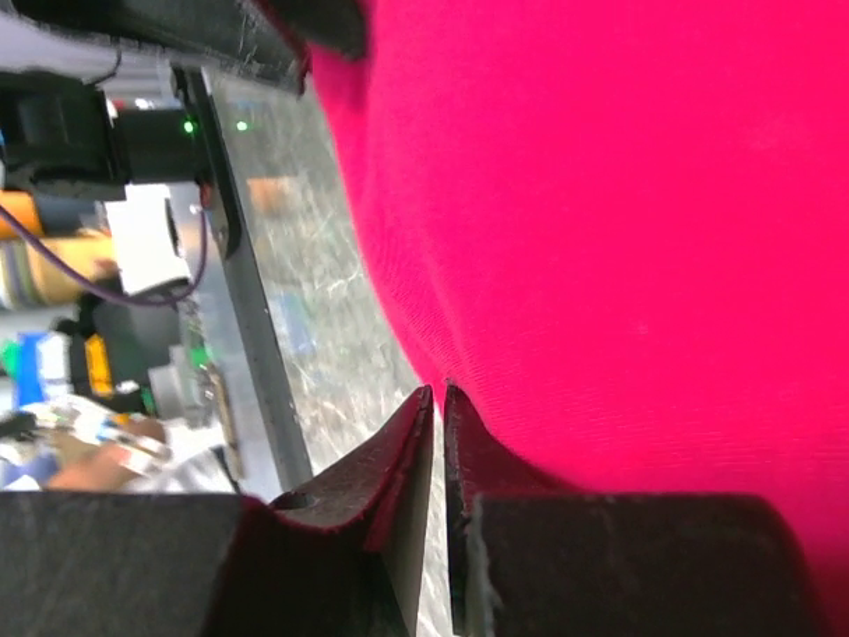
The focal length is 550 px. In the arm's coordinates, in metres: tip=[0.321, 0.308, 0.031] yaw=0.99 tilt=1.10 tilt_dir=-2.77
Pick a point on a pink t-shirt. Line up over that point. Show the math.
Pink t-shirt: pixel (622, 206)
Spot straight below the gripper: (444, 398)
Offset right in the image ≈ 0.048 m
Offset up in the image ≈ 0.055 m
Image right, in the arm's axes = (cos(yaw), sin(yaw)) = (cos(0.99), sin(0.99)) = (0.549, 0.836)
Image up, in the arm's axes = (-sin(yaw), cos(yaw)) = (-0.836, 0.549)
Move = offset right · image right + offset up · image up = 0.048 · (0.549, 0.836) + 0.055 · (-0.836, 0.549) = (-0.020, 0.070) m
Goal = tip + move = (0.321, 0.308) + (-0.020, 0.070) = (0.301, 0.378) m
Distance to move = √((-0.020)² + 0.070²) = 0.073 m
Lined up to begin with (within 0.02 m)? 0.073 ≥ 0.02, so no
